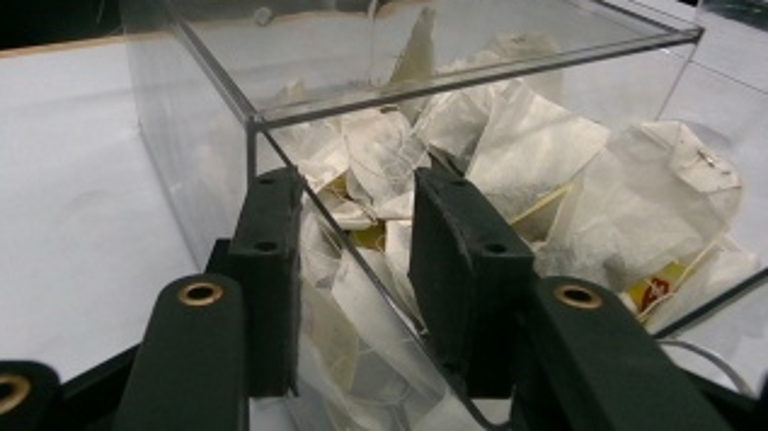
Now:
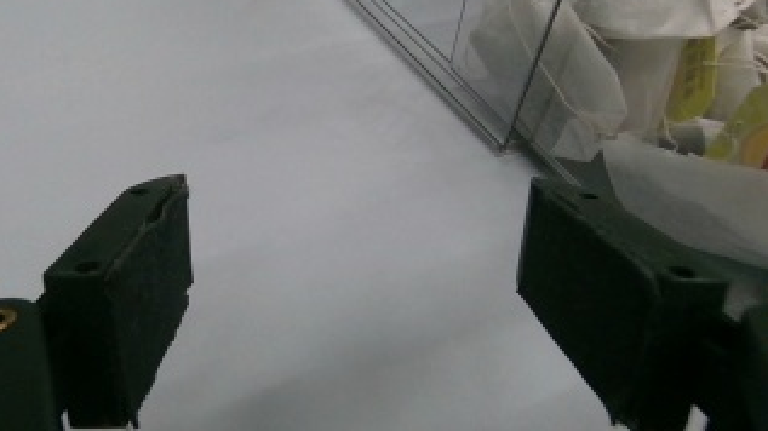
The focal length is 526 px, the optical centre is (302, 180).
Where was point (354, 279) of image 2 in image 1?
out of view
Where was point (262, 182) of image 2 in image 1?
out of view
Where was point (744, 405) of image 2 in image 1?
on the gripper
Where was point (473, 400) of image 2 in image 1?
out of view
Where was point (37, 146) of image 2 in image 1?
out of view
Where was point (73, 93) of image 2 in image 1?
out of view
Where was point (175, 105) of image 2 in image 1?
out of view
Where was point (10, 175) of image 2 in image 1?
out of view
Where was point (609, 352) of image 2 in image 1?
on the gripper
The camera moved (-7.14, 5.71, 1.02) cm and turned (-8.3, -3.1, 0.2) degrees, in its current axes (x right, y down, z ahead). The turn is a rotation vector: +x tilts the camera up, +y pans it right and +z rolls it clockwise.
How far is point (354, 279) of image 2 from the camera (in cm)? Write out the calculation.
In image 1: out of view, so can't triangulate
Depth ≈ 14.3 cm
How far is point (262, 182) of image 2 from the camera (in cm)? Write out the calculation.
In image 1: out of view, so can't triangulate
Depth ≈ 16.7 cm
